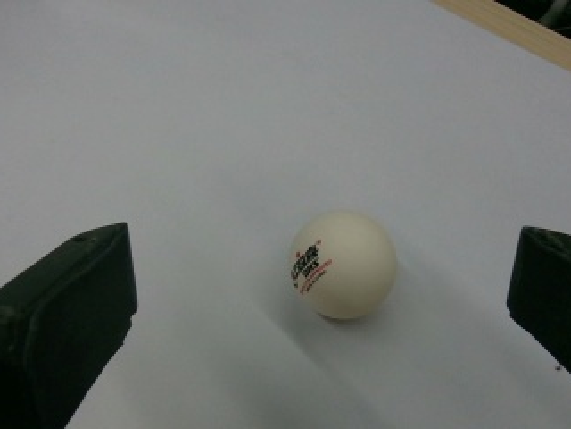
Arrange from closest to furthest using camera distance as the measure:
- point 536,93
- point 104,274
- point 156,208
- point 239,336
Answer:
point 104,274
point 239,336
point 156,208
point 536,93

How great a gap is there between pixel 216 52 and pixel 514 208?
0.189 metres

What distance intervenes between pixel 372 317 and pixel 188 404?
0.246 feet

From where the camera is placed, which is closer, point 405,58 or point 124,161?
point 124,161

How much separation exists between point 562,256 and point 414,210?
110 mm

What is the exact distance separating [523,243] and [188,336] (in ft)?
0.373

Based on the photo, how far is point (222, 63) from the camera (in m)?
0.232

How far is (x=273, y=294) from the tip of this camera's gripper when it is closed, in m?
0.053

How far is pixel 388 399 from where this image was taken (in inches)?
5.44

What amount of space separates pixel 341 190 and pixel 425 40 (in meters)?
0.150

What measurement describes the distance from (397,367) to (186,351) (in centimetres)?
7.8

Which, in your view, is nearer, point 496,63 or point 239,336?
point 239,336

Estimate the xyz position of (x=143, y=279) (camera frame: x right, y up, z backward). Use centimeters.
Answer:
(-5.6, -2.6, -15.5)

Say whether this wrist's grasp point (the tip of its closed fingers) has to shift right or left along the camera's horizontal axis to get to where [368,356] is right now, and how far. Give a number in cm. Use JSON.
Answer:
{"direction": "right", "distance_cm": 2.2}

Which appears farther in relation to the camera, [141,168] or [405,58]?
[405,58]

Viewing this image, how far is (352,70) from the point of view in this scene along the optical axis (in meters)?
0.239

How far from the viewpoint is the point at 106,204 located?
172 mm

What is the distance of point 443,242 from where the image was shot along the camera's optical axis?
176 millimetres

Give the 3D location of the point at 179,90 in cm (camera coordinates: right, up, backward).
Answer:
(-5.9, 6.9, -21.6)

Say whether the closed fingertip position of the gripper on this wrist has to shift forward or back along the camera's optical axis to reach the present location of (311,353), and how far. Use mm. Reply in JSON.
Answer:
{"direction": "forward", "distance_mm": 33}

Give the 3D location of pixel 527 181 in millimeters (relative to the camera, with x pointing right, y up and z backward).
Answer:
(127, 17, -201)

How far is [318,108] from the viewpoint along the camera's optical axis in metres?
0.218

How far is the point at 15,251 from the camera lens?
0.156 metres

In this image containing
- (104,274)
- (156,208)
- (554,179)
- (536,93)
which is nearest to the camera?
(104,274)

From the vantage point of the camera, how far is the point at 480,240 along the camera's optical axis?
179 millimetres

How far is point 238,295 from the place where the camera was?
0.506 ft

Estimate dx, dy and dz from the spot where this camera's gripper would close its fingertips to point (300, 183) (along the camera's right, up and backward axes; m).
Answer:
(-0.002, 0.021, -0.075)
